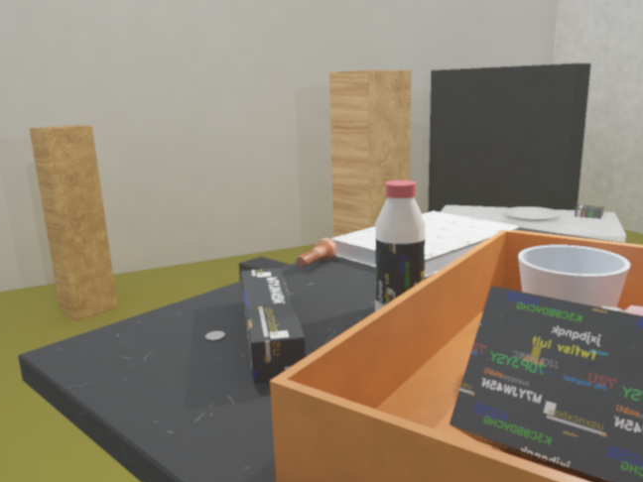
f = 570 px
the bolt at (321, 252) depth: 771 millimetres.
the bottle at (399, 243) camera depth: 565 millimetres.
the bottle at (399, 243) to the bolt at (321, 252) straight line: 221 millimetres.
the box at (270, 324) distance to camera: 493 millimetres.
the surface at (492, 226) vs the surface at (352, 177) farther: The surface at (352, 177).
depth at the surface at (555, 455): 291 millimetres.
